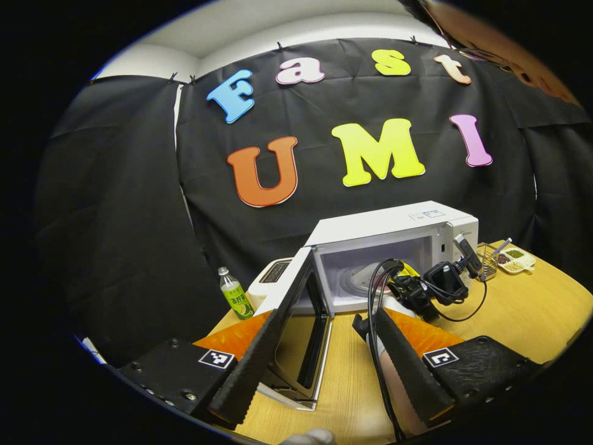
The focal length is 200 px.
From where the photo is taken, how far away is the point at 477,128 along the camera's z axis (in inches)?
19.80

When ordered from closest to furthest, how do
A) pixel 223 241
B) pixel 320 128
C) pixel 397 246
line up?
pixel 397 246, pixel 320 128, pixel 223 241

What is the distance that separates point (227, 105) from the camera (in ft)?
2.367

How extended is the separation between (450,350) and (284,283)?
23.9 centimetres

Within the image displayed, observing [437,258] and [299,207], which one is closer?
[437,258]

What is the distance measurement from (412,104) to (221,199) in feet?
3.035

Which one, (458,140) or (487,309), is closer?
(487,309)

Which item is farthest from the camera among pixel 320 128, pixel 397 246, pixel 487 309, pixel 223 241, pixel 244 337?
pixel 223 241

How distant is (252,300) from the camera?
0.426 m

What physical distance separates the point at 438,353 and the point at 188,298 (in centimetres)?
90.5

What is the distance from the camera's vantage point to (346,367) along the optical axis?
276mm

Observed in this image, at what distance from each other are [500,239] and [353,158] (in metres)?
0.850

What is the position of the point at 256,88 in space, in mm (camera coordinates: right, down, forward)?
(-224, -691, 696)

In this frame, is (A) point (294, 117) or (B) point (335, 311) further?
(A) point (294, 117)

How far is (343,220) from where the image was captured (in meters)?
0.565

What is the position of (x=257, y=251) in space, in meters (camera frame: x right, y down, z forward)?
(-0.160, 0.134, 0.788)

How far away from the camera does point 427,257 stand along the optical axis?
38.6cm

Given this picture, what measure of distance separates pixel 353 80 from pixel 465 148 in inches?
23.34

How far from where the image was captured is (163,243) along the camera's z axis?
0.672 meters

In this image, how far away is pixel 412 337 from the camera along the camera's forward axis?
8.1 cm

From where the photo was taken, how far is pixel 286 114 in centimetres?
70.3

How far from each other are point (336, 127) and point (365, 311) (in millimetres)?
730

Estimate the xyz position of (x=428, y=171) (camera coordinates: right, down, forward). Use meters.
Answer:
(0.509, -0.236, 0.627)
